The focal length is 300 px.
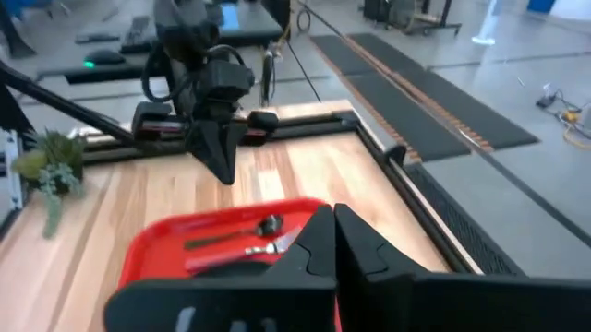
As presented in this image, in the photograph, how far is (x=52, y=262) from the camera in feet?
1.567

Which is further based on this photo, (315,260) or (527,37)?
(527,37)

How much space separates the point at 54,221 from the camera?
53.4cm

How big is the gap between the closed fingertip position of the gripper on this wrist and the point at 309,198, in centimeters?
46.1

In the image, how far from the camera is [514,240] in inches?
64.24

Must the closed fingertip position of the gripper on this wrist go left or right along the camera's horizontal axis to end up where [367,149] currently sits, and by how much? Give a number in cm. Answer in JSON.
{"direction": "right", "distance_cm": 15.5}

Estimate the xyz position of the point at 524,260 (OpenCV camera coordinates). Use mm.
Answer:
(1158, 473, 1529)

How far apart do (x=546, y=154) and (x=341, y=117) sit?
2.337 m

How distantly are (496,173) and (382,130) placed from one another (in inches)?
34.72

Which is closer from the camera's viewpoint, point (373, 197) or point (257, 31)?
point (373, 197)

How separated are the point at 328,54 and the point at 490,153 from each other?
2478 mm

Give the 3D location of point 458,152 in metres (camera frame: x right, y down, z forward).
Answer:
(1.213, -0.125, 2.288)

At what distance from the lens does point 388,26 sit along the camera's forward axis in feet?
17.057

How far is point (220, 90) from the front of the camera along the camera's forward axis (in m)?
0.357

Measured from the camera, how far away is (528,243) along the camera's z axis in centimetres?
161.1

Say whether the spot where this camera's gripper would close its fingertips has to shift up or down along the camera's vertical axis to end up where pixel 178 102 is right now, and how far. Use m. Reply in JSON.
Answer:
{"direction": "up", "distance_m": 0.105}

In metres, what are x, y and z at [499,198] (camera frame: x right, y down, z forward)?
(1.263, 0.190, 1.890)

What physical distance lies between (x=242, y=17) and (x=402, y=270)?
1.288 metres

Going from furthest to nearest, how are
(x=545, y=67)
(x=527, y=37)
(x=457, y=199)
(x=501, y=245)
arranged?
(x=527, y=37) → (x=545, y=67) → (x=457, y=199) → (x=501, y=245)

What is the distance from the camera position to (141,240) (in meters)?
0.492

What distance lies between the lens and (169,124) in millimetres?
359

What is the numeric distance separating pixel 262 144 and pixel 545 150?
108.40 inches

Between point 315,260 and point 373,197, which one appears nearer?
point 315,260

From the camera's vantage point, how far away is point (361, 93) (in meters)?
3.074

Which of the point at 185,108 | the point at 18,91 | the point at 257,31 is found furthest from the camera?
the point at 257,31

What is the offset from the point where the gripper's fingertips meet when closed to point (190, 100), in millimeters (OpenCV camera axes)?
(-147, -103, 264)

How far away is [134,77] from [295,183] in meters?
0.750
